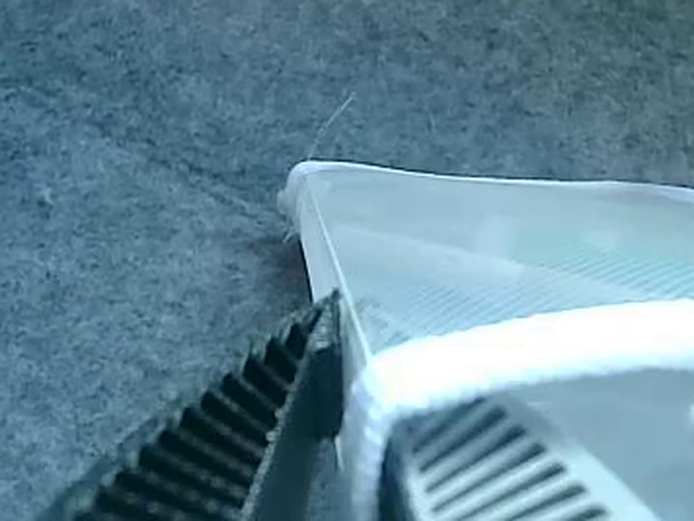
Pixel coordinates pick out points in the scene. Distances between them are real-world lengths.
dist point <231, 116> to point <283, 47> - 3.5 cm
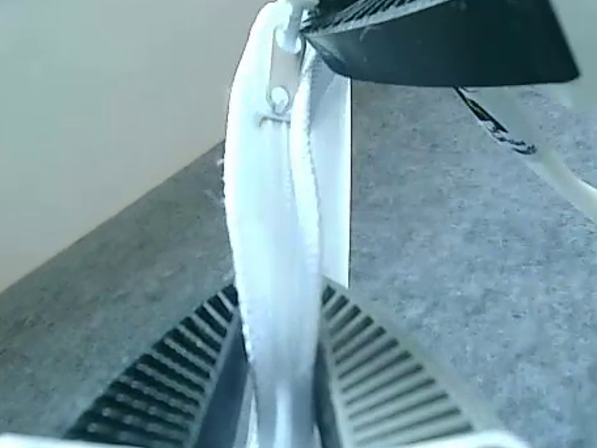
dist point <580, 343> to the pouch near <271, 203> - 22.1 cm
